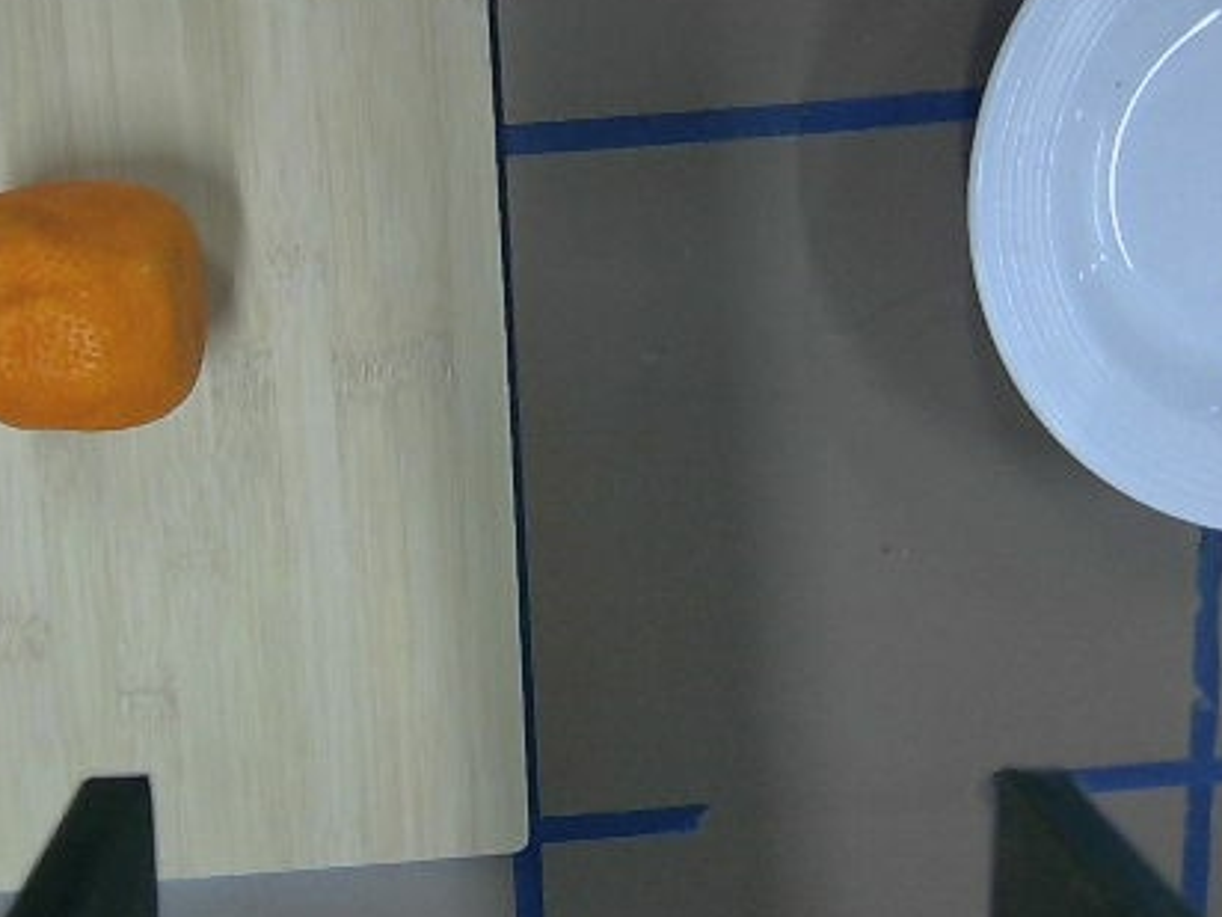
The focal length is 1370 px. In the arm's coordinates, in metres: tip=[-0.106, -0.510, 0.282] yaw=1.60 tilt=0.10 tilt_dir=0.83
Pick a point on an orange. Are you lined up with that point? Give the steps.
Orange: at (69, 304)
Spot straight below the gripper: (435, 350)
Offset right in the picture ≈ -0.098 m
Offset up in the picture ≈ 0.028 m
Picture right, in the arm's axes = (cos(yaw), sin(yaw)) = (cos(1.60), sin(1.60)) = (-0.029, 1.000)
Picture up, in the arm's axes = (-sin(yaw), cos(yaw)) = (-1.000, -0.029)
Move = offset right × picture right + offset up × picture up = -0.098 × (-0.029, 1.000) + 0.028 × (-1.000, -0.029) = (-0.025, -0.099) m
Goal = tip + move = (-0.106, -0.510) + (-0.025, -0.099) = (-0.131, -0.609) m
Distance to move = √((-0.025)² + (-0.099)²) = 0.102 m
Lined up (within 0.02 m)? 0.102 ≥ 0.02, so no
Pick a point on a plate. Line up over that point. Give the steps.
Plate: at (1181, 179)
Spot straight below the gripper: (435, 350)
Offset right in the picture ≈ 0.245 m
Offset up in the picture ≈ 0.049 m
Picture right, in the arm's axes = (cos(yaw), sin(yaw)) = (cos(1.60), sin(1.60)) = (-0.029, 1.000)
Picture up, in the arm's axes = (-sin(yaw), cos(yaw)) = (-1.000, -0.029)
Move = offset right × picture right + offset up × picture up = 0.245 × (-0.029, 1.000) + 0.049 × (-1.000, -0.029) = (-0.056, 0.244) m
Goal = tip + move = (-0.106, -0.510) + (-0.056, 0.244) = (-0.162, -0.266) m
Distance to move = √((-0.056)² + 0.244²) = 0.250 m
Lined up before moving (within 0.02 m)? 0.250 ≥ 0.02, so no
